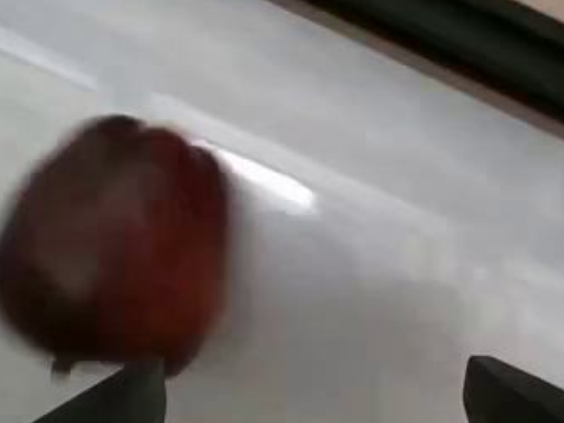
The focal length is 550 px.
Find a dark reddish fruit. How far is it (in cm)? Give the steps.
Pixel: (111, 247)
Endpoints: (108, 362), (111, 117)
Apparent span = √((111 − 108)² + (362 − 117)²) = 245 px
True span ≈ 6.5 cm
Distance = focal length × true span / apparent span = 550 × 6.5 / 245 = 14.6 cm
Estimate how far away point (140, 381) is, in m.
0.092
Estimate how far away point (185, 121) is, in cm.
19.3
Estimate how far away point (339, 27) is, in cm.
18.6
